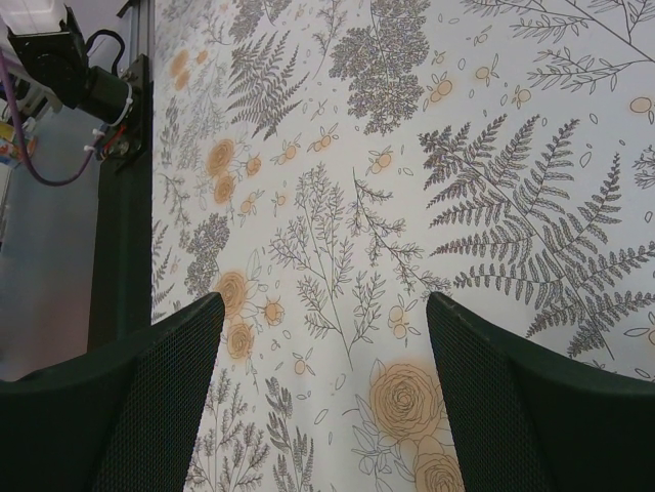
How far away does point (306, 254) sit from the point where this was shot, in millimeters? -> about 292 millimeters
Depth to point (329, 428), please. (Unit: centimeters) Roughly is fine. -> about 24 centimeters
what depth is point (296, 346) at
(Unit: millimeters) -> about 273 millimeters
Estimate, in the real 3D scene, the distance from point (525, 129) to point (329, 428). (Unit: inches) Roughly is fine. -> about 8 inches
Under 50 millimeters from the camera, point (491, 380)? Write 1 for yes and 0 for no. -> 0
